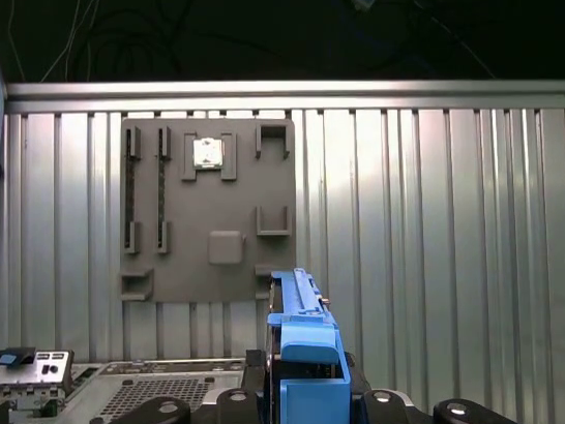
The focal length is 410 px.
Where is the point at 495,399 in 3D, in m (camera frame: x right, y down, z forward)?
(0.265, 0.234, 0.510)

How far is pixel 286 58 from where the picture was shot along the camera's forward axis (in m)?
1.363

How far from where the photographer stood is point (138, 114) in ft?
1.612

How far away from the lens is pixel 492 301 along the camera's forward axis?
0.517 m

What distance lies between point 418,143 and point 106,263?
412 mm

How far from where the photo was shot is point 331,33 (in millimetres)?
1373

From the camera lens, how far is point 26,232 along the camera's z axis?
0.479 m

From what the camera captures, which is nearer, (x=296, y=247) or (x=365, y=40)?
(x=296, y=247)

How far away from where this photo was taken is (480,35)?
1415mm

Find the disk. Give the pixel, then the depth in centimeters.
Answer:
(300,331), 12.6 centimeters

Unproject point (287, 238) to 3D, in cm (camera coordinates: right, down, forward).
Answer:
(0.5, 3.2, 49.3)

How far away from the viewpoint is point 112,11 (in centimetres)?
133.1

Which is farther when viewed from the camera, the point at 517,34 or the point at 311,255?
the point at 517,34

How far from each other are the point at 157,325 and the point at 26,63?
4.101 feet

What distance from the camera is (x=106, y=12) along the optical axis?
1330 millimetres

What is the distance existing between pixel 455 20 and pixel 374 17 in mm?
287

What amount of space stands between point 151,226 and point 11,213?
17.1 cm

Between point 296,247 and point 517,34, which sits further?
point 517,34
